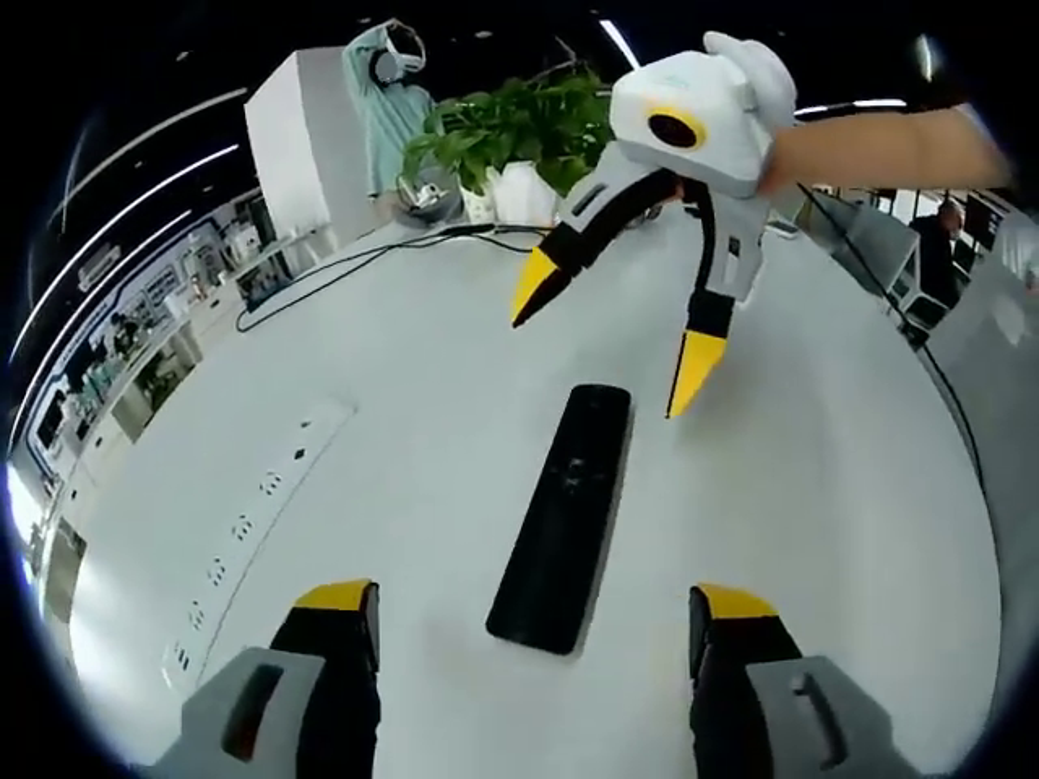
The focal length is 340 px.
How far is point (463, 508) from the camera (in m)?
0.18
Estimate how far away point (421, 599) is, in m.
0.14
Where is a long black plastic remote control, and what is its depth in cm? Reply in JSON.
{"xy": [539, 607], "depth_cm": 12.8}
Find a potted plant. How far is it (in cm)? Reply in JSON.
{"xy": [517, 137], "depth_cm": 35.5}
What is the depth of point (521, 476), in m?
0.19
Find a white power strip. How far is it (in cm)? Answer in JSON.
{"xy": [294, 458], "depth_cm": 21.9}
